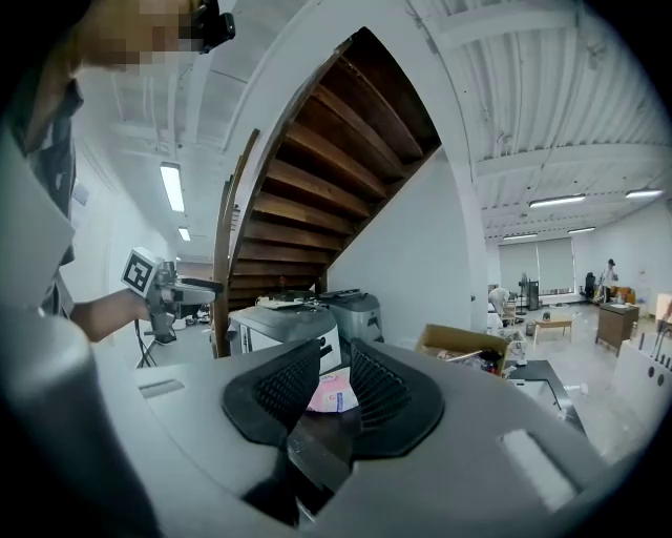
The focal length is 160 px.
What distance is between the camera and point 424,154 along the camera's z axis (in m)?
1.24

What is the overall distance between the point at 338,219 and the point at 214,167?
1.50 meters

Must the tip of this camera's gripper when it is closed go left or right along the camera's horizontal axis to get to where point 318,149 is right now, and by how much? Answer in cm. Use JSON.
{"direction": "left", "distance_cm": 10.9}

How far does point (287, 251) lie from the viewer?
1.69 meters

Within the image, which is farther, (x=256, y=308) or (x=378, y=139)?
(x=378, y=139)

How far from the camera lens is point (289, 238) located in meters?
1.48

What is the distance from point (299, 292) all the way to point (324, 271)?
0.51 meters

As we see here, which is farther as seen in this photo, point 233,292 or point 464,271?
point 233,292

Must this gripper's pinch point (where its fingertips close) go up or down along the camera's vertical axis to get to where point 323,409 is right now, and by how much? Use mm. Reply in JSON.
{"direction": "down", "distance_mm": 383}

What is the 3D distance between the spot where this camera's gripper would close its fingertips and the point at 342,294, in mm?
1327

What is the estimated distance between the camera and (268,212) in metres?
1.12

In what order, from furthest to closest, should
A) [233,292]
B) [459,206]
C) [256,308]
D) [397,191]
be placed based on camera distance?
[233,292]
[397,191]
[459,206]
[256,308]

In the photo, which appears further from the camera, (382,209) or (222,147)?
(382,209)

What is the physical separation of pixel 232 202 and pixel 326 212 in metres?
0.91

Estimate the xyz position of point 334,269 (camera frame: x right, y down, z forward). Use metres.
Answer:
(-0.027, 0.088, 2.087)

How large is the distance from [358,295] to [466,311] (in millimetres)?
969

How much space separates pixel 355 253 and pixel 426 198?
97.0 cm

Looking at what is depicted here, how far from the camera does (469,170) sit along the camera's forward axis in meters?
1.26

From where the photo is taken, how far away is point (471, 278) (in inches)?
43.58

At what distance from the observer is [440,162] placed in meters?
1.21

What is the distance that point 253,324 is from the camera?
75.3 centimetres

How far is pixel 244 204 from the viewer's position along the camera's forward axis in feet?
3.46

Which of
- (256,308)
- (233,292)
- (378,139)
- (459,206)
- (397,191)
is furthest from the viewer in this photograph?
(233,292)

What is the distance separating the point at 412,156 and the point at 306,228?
4.148 ft

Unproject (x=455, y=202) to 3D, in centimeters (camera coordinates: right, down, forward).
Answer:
(105.4, -53.8, 116.7)

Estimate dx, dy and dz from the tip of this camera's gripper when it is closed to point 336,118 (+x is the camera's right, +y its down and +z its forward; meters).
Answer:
(0.008, -0.936, 0.664)

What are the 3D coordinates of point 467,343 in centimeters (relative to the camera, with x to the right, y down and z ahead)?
(81.3, 49.8, 75.4)
